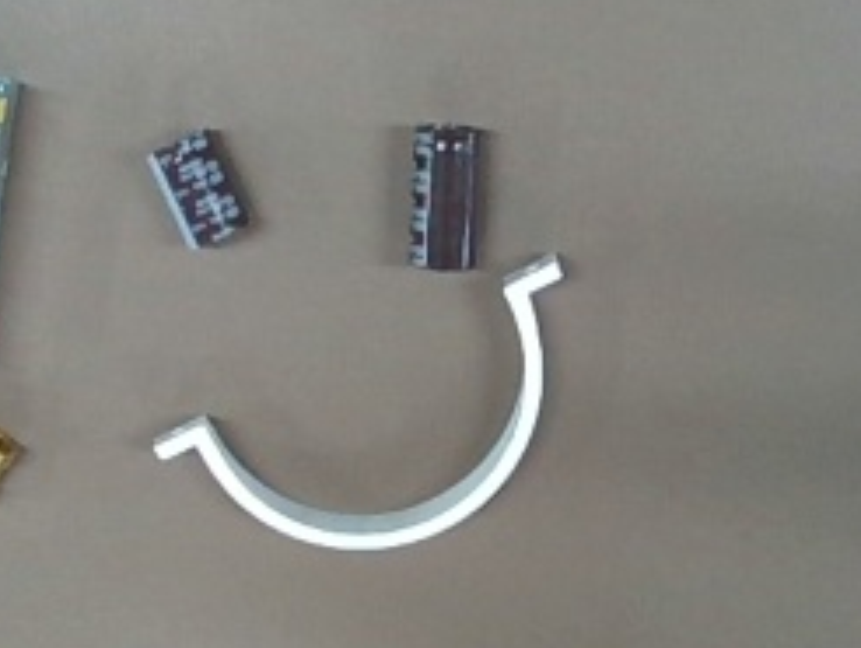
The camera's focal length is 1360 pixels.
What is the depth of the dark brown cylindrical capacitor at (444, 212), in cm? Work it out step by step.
Physical span ≈ 6.2 cm
Endpoints: (443, 268), (448, 125)
Apparent span = √((448 − 443)² + (268 − 125)²) = 143 px
Distance = focal length × physical span ÷ apparent span = 1360 × 6.2 ÷ 143 = 59.0 cm
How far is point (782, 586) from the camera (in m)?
0.64
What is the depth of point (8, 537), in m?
0.65
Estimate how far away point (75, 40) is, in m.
0.60
